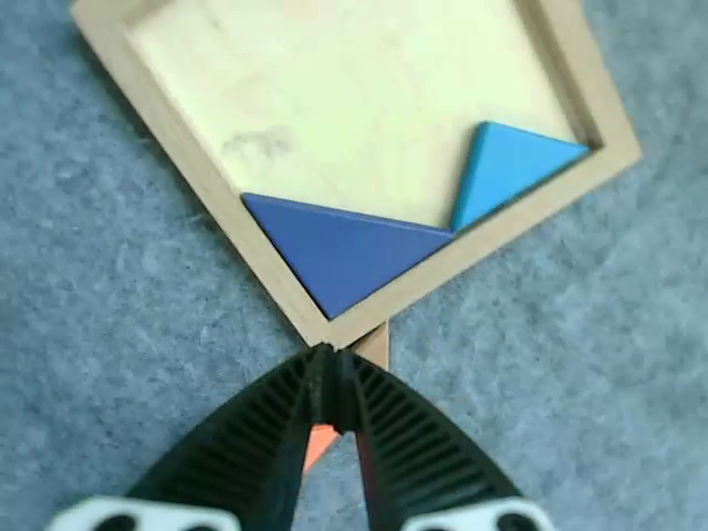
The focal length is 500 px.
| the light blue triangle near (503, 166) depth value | 16 centimetres |
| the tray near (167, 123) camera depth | 14 centimetres |
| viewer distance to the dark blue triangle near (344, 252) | 16 centimetres |
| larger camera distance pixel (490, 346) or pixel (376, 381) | Pixel (490, 346) |
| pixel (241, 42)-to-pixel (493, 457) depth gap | 4 centimetres |
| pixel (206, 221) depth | 16 centimetres |
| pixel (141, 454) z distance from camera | 17 centimetres |
